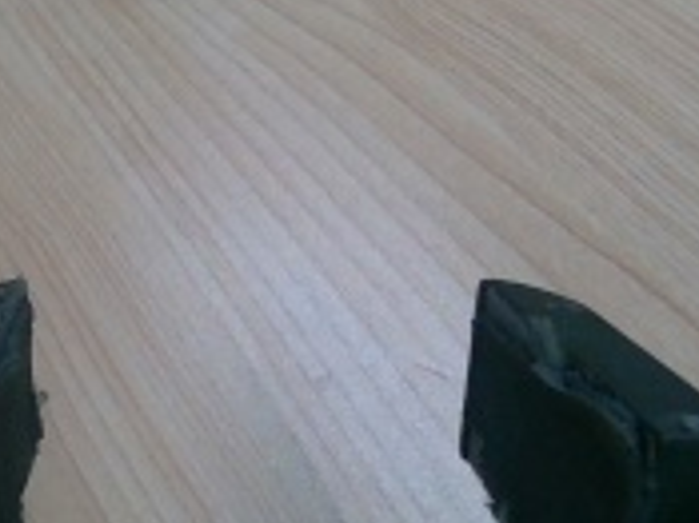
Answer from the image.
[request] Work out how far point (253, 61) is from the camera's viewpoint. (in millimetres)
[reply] 225 mm.
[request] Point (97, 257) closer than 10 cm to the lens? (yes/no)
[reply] no
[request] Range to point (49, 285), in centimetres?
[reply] Around 18.9 cm.
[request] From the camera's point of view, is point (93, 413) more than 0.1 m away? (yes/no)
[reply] yes
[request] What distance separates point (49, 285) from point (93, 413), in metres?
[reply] Close to 0.035 m.
